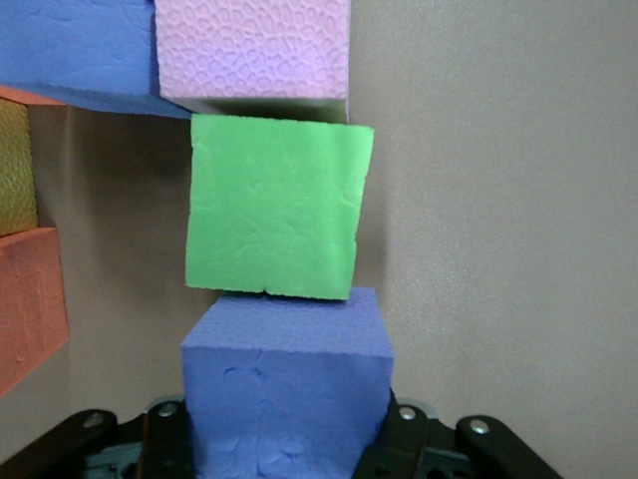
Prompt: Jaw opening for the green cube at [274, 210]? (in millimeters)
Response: 55

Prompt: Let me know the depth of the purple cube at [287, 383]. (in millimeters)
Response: 110

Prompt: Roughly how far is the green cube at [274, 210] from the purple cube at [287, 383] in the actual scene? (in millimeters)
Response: 53

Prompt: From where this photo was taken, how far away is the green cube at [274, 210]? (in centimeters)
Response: 12.4

